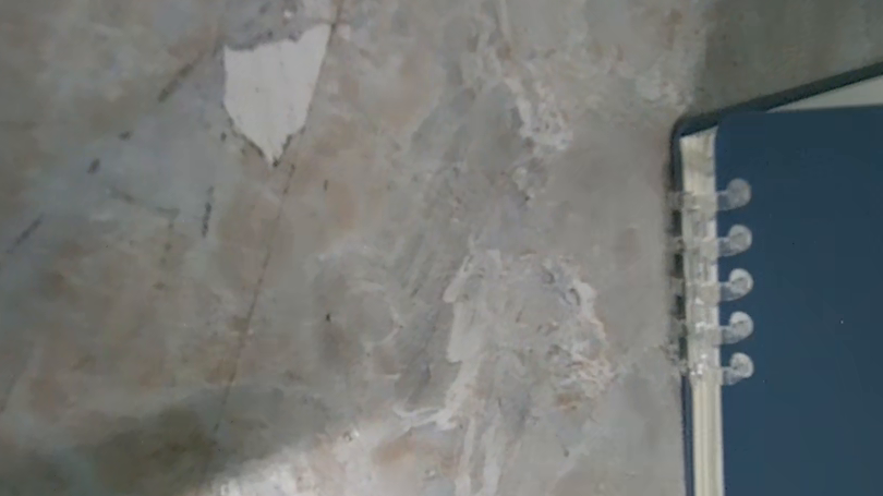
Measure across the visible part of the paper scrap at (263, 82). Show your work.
Actual size ≈ 1.4 cm
Opposite edges: (224, 71), (312, 97)
Apparent size = √((312 − 224)² + (97 − 71)²) = 92 px
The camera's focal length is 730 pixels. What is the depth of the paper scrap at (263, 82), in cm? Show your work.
Depth = focal length × actual size / apparent size = 730 × 1.4 / 92 = 11.1 cm
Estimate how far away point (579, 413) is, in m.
0.163
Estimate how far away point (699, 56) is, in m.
0.168
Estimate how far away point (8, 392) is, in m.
0.098
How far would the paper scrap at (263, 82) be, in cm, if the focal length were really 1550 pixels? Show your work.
Depth = focal length × actual size / apparent size = 1550 × 1.4 / 92 = 23.6 cm
